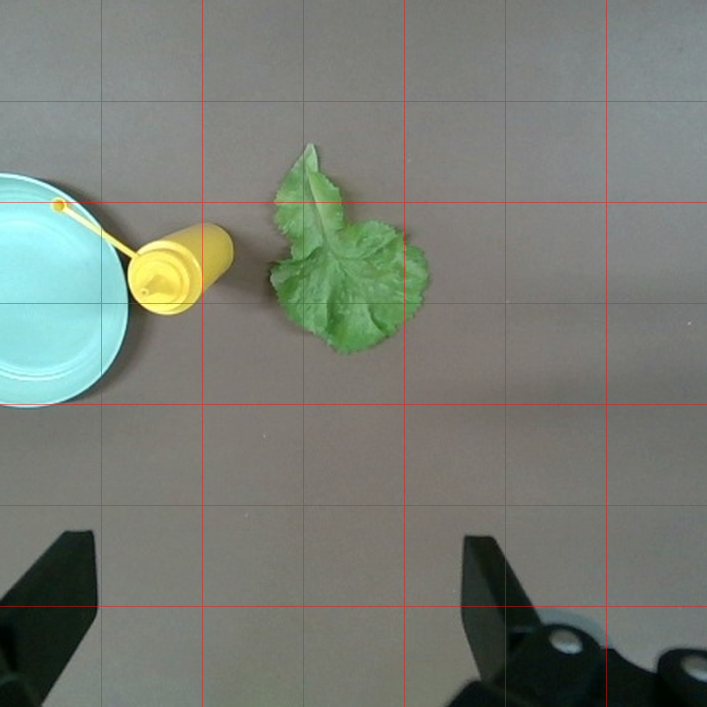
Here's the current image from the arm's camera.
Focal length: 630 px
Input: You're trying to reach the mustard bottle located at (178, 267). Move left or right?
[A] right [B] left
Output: [B]
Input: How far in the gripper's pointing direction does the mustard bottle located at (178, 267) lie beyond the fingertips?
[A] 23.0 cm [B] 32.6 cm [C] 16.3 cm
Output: [A]
